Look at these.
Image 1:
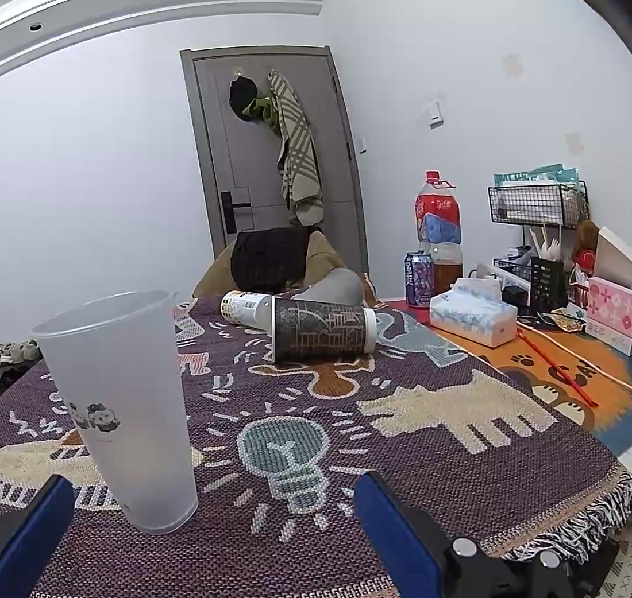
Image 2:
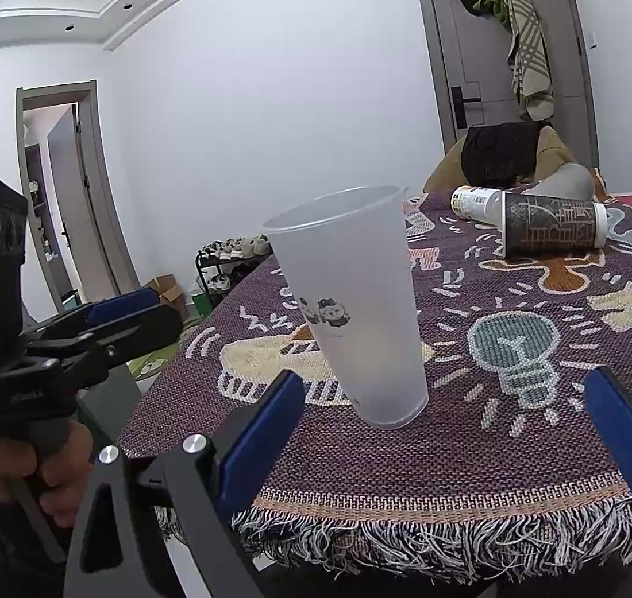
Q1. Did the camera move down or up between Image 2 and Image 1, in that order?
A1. up

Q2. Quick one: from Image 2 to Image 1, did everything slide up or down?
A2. down

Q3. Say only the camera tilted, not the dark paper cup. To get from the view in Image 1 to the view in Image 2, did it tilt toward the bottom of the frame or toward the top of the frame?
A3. toward the bottom of the frame

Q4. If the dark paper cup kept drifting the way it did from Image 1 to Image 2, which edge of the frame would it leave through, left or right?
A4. right

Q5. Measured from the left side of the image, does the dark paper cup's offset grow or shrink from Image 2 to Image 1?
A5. shrink

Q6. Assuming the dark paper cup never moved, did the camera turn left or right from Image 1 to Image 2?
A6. left

